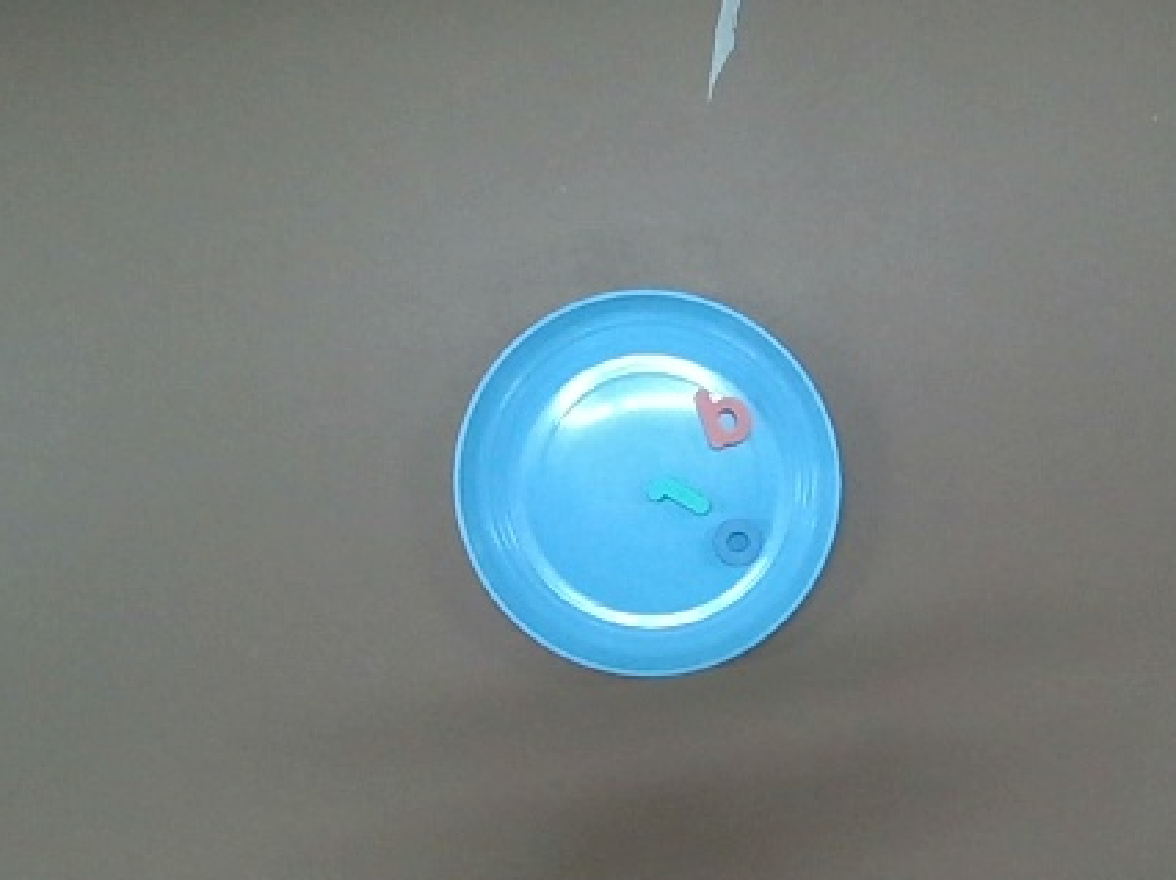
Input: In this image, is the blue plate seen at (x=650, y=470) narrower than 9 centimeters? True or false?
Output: False
